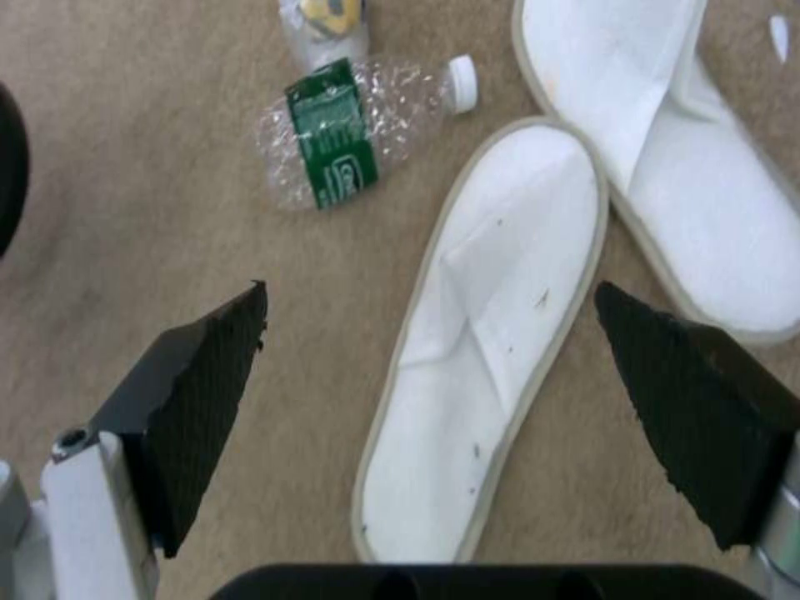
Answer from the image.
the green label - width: 5 cm.
